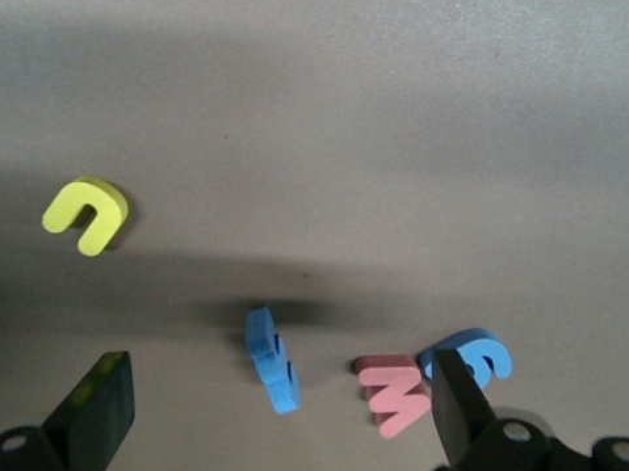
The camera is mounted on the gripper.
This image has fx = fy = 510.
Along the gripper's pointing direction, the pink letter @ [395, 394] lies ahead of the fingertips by 37 mm.
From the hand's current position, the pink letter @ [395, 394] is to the right.
